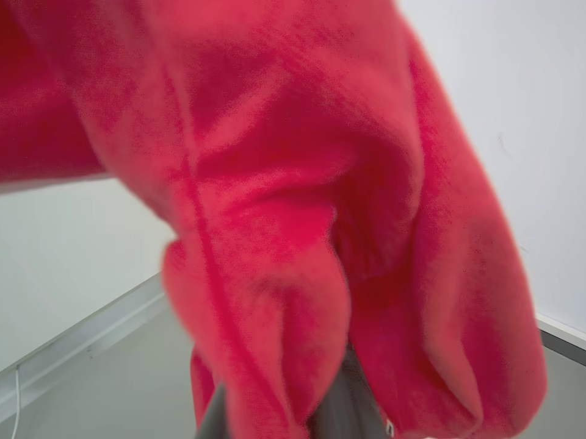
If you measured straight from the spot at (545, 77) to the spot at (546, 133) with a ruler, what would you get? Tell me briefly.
Estimated: 2.9 inches.
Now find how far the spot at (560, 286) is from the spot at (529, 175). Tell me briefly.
Approximately 8.3 inches.
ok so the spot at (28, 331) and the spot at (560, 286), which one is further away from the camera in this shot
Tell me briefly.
Looks like the spot at (28, 331).
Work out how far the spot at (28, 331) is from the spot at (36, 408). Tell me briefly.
Somewhere around 6.0 inches.
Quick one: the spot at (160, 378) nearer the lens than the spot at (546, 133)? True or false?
False
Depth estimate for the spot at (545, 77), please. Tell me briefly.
About 14.7 inches from the camera.
